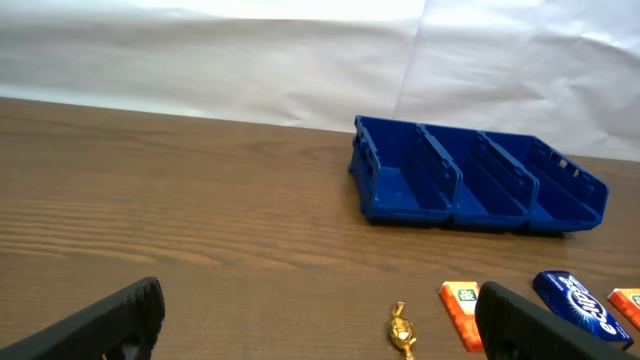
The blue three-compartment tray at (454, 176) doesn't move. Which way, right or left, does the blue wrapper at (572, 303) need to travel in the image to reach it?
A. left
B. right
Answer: A.
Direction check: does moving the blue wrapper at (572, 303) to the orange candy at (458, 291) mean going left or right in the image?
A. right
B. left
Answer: B.
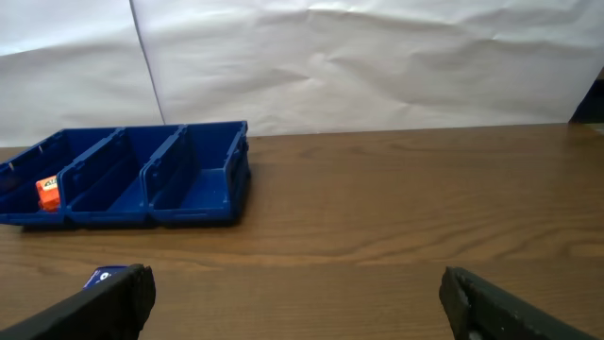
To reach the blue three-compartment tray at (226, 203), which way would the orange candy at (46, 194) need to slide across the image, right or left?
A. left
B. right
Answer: B.
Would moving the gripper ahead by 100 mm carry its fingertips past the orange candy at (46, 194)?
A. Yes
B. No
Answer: B.
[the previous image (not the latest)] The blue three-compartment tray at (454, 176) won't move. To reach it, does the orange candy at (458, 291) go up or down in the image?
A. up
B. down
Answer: A.
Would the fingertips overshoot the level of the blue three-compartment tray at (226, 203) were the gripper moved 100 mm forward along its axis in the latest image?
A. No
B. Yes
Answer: A.
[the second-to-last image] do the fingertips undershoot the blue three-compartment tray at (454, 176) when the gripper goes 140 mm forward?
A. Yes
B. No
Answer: A.
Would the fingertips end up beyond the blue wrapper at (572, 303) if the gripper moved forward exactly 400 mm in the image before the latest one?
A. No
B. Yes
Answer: B.
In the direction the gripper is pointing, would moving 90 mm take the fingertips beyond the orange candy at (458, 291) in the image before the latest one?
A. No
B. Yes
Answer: A.
